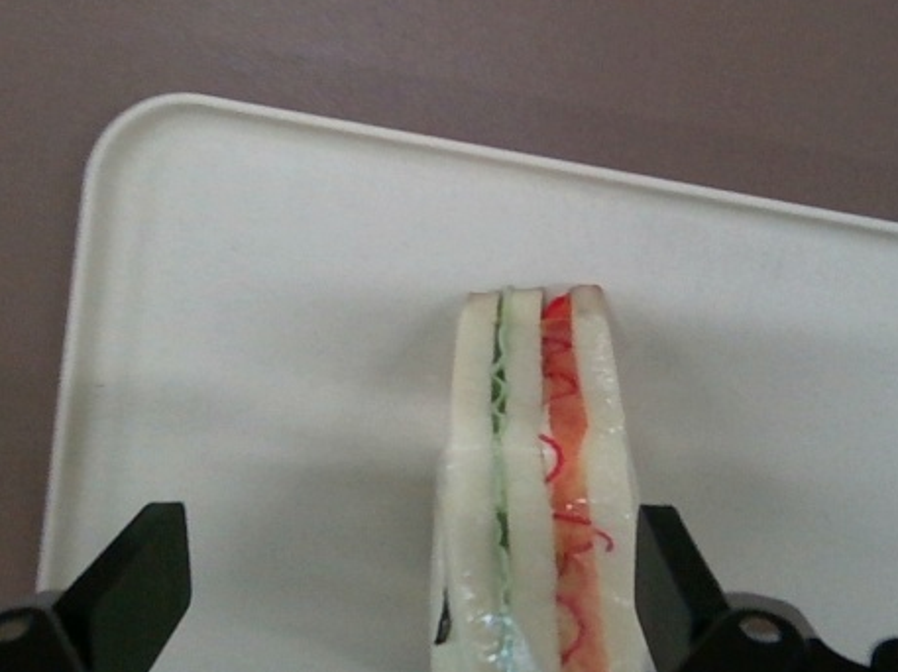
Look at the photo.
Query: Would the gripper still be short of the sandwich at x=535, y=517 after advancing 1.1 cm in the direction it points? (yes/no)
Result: Yes
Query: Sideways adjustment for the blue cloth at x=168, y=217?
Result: Blue cloth not found
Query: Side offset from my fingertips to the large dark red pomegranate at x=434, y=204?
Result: No large dark red pomegranate in view
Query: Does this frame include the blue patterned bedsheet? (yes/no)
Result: No
